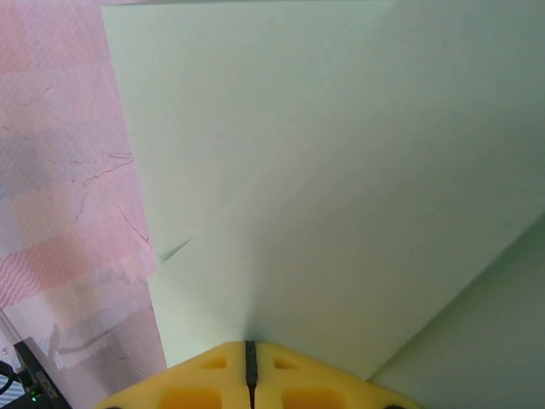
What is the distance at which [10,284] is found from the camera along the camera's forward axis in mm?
348

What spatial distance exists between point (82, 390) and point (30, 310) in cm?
9.3

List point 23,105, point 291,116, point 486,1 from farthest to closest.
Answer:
1. point 23,105
2. point 291,116
3. point 486,1

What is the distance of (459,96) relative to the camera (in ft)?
0.154

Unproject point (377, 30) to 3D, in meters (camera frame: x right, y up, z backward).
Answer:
(0.013, 0.022, -0.051)

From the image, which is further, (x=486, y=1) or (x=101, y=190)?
(x=101, y=190)

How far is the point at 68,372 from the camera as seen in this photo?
286mm

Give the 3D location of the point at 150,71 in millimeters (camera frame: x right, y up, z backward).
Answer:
(-26, 28, -83)

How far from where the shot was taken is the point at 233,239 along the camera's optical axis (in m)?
0.083

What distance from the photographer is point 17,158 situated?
19.0 centimetres

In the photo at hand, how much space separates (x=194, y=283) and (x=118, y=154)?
1.68 inches

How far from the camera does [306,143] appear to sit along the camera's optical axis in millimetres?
64

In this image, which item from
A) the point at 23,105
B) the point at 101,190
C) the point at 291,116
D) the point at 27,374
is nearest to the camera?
the point at 291,116

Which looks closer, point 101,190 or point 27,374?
point 101,190

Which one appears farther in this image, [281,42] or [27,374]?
[27,374]

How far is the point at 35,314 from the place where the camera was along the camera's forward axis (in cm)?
31.1

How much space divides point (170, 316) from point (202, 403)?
5.5 cm

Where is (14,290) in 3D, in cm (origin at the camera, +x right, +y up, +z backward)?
(-23.3, -7.8, -34.5)

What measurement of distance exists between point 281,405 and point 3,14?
0.161m

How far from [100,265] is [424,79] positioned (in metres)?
0.142

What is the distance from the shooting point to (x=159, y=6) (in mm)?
74

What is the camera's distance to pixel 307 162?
6.5 cm

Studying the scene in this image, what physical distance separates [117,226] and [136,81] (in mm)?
58
